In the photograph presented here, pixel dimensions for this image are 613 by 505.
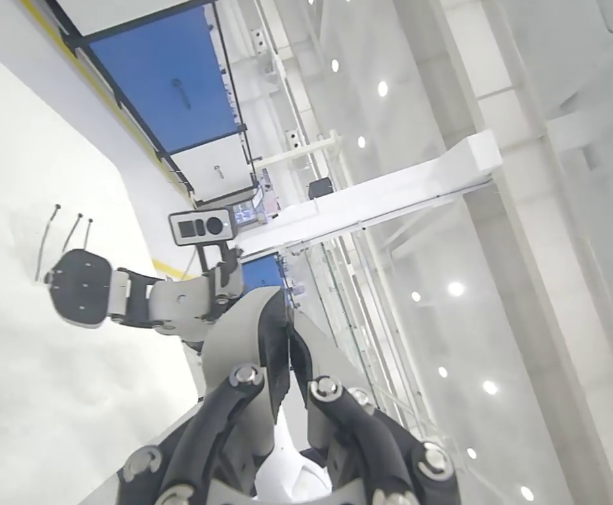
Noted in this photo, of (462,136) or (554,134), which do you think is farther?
(462,136)

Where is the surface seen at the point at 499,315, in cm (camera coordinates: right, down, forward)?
(214.6, 71.7, 336.6)

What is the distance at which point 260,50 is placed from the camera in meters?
4.770

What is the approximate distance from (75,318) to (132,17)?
2.501m

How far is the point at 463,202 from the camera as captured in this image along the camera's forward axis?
366.2 cm

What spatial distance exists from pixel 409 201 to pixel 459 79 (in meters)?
1.140

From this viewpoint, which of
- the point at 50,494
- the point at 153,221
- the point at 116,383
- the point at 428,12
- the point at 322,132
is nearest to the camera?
the point at 50,494

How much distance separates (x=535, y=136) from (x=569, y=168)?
1.383 ft

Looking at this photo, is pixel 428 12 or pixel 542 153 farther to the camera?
pixel 428 12

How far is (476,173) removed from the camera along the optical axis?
10.262 ft

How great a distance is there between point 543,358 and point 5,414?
3.965 meters

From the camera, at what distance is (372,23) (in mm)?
4152

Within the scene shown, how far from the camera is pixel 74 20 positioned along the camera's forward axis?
188.6cm

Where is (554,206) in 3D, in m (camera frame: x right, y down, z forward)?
(2.175, -0.386, 2.842)

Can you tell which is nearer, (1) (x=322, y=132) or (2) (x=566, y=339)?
(2) (x=566, y=339)

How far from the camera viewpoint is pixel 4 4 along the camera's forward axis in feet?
4.760

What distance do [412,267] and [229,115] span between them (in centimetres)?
319.0

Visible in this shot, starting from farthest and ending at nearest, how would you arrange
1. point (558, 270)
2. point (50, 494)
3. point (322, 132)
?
point (322, 132) > point (558, 270) > point (50, 494)

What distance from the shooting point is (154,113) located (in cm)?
269.5

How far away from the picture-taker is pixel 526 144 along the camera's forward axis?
9.709 feet

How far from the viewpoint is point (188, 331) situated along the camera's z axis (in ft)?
0.867

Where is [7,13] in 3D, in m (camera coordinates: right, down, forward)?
(-1.377, -1.096, 1.442)

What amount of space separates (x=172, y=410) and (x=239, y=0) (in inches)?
222.51
